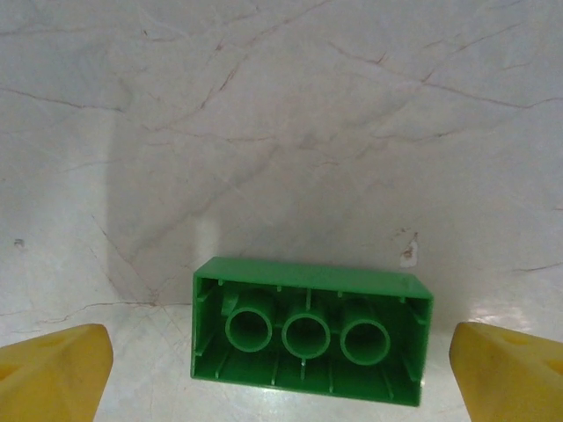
Prompt: distance between the green lego @ x=308, y=331 and the spot at x=398, y=235 (centimeters)?
Response: 4.1cm

Prompt: The green lego @ x=308, y=331 is less than 20cm from camera, true? Reply YES or NO.
Response: YES

Prompt: Estimate the distance from the camera to the spot at x=299, y=204. (Unit: centimeters)
Response: 11.2cm

Prompt: what is distance of the spot at x=183, y=107 to the camera
(Unit: centimeters)
Response: 11.2cm

